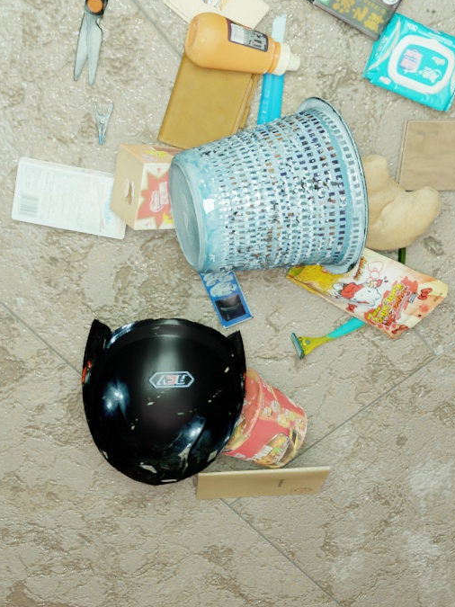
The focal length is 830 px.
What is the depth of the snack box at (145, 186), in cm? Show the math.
Edges: (145, 144), (145, 230)
True size across the view ≈ 11.4 cm
Apparent size = 230 − 144 = 86 px
Distance from the camera = focal length × true size / apparent size = 830 × 11.4 / 86 = 110.0 cm
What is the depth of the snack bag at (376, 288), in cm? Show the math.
Edges: (296, 266), (408, 329)
True size across the view ≈ 18.6 cm
Apparent size = √((408 − 296)² + (329 − 266)²) = 129 px
Distance from the camera = focal length × true size / apparent size = 830 × 18.6 / 129 = 119.7 cm
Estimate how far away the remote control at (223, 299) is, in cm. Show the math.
Edges: (214, 272), (236, 324)
True size across the view ≈ 8.2 cm
Apparent size = √((236 − 214)² + (324 − 272)²) = 56 px
Distance from the camera = focal length × true size / apparent size = 830 × 8.2 / 56 = 121.5 cm
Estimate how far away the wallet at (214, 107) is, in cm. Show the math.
Edges: (210, 68), (186, 149)
True size across the view ≈ 11.1 cm
Apparent size = √((210 − 186)² + (149 − 68)²) = 84 px
Distance from the camera = focal length × true size / apparent size = 830 × 11.1 / 84 = 109.7 cm
